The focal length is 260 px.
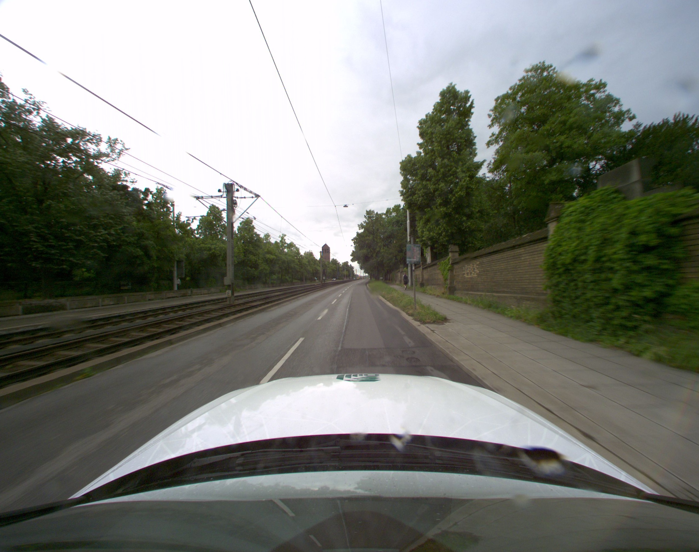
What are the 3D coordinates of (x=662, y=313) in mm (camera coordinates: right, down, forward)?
(5054, 625, 4284)

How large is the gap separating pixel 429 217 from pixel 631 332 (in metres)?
16.7

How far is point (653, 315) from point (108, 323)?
48.9 ft

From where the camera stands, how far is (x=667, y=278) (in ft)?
13.7

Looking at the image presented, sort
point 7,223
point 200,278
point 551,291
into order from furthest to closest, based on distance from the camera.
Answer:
point 200,278
point 7,223
point 551,291

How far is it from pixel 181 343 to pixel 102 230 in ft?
66.8

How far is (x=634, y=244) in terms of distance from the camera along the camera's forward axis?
4.40 metres

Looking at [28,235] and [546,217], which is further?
[28,235]

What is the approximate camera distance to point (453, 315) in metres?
9.23

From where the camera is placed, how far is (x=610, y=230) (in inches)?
192

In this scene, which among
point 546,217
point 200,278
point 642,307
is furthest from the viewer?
point 200,278

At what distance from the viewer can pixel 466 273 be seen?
1319 cm

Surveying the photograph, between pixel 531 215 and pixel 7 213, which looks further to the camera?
pixel 531 215

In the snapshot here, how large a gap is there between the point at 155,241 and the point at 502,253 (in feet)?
101

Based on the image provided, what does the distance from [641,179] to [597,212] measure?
0.84 m

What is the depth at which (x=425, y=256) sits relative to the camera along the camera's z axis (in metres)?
24.2

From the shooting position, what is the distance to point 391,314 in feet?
36.5

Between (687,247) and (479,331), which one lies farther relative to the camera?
(479,331)

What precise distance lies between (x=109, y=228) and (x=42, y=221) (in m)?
3.41

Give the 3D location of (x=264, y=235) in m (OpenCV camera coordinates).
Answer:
(-19.93, -8.42, 58.12)

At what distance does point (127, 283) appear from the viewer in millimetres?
28834

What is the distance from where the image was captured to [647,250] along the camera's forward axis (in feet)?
14.6

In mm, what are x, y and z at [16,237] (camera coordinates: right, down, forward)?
(-25044, -2718, 19383)
